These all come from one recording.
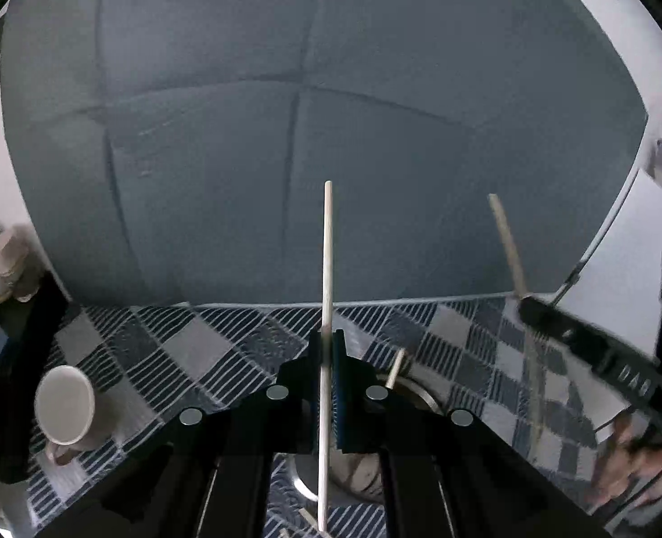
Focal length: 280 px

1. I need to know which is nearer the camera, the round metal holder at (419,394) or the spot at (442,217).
round metal holder at (419,394)
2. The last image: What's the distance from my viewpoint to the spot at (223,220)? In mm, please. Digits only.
297
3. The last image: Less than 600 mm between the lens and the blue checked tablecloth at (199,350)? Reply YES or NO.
YES
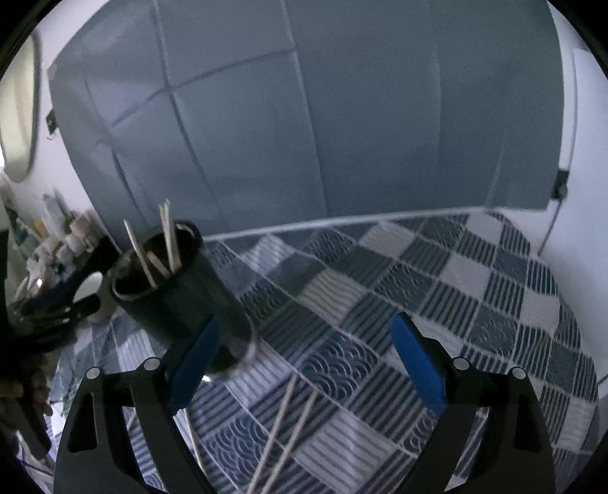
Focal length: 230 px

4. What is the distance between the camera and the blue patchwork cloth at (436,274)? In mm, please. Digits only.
309
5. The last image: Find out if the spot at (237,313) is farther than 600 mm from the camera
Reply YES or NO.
NO
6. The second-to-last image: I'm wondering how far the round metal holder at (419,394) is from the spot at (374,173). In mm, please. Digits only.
224
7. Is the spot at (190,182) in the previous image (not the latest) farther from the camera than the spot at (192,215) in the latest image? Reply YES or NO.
NO
